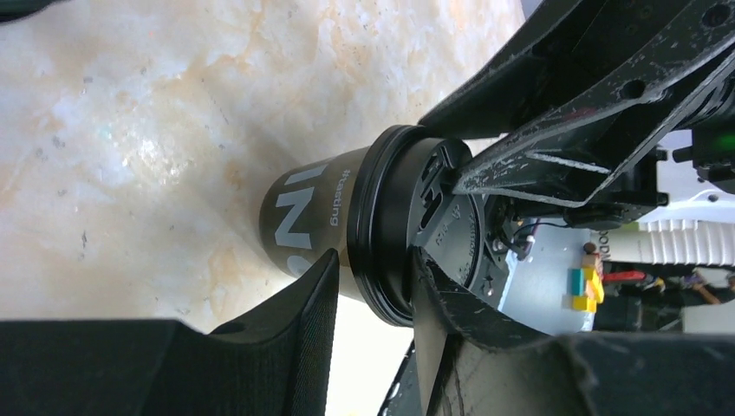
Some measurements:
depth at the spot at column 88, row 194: 15.0 centimetres
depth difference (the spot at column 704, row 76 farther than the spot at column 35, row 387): 11.2 centimetres
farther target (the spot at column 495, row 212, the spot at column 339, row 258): the spot at column 495, row 212
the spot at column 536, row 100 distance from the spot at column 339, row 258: 14.0 centimetres
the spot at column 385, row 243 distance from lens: 13.5 centimetres
